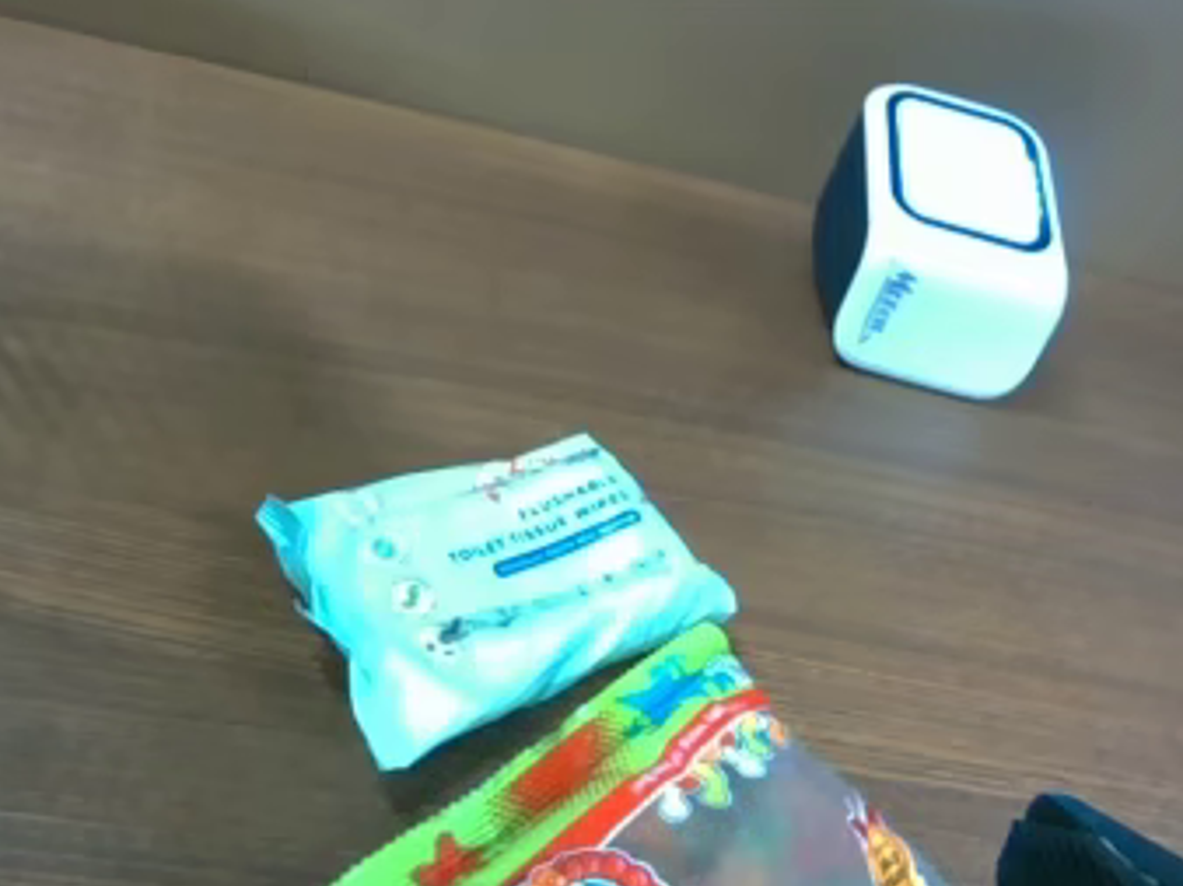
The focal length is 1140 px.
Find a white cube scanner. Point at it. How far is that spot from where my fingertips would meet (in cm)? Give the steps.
Where the fingertips would meet: pixel (412, 864), depth ≈ 9.5 cm
White cube scanner: pixel (936, 208), depth ≈ 47.1 cm
Ahead = object depth − fingertip depth = 47.1 − 9.5 = 37.6 cm
Right of the fingertips ≈ 21.4 cm
Down from the fingertips ≈ -13.9 cm
Straight-line distance = √(ahead² + right² + down²) = √(37.6² + 21.4² + (-13.9)²) = 45.4 cm
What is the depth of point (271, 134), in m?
0.535
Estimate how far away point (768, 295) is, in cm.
52.3
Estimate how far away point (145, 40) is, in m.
0.581
